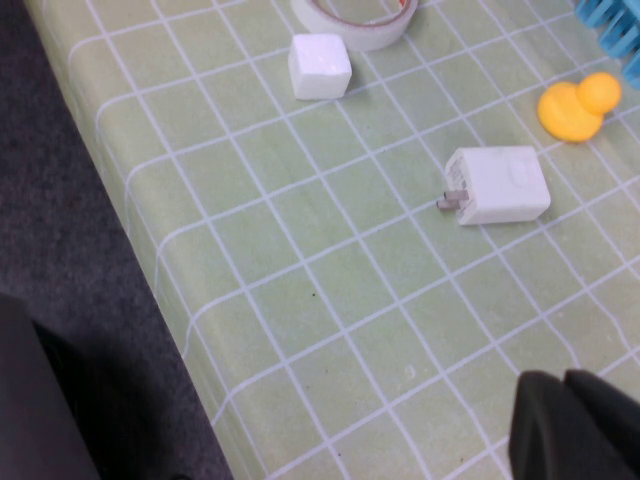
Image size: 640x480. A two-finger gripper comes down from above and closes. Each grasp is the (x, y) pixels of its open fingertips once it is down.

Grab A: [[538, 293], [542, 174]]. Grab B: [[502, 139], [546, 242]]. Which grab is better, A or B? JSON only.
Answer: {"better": "B", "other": "slips"}

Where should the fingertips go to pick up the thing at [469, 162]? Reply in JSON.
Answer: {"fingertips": [[479, 140], [500, 249]]}

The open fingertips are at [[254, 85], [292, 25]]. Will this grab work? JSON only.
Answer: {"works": false, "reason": "slips"}

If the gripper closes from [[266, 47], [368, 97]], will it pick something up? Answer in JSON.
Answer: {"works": true}

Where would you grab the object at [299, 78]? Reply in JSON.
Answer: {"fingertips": [[274, 76], [356, 71]]}

